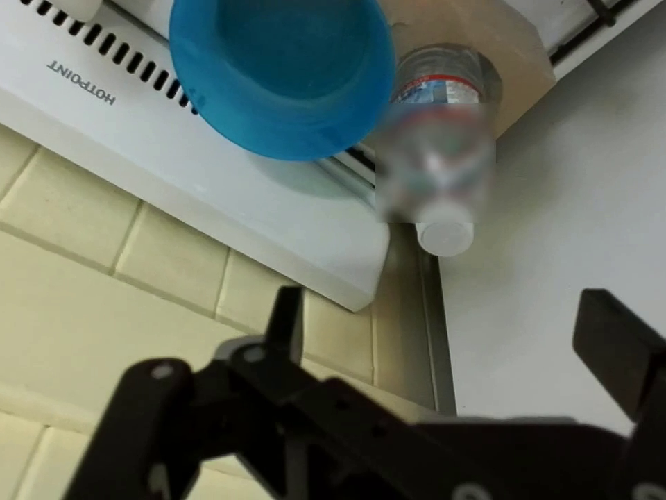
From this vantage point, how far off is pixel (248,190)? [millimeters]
Around 437 millimeters
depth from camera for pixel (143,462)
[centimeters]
Around 8.3 centimeters
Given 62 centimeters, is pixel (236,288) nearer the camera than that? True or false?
True
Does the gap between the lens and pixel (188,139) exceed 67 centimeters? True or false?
False
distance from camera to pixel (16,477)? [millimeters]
Around 277 millimeters
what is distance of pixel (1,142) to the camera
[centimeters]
Around 36.7 centimeters
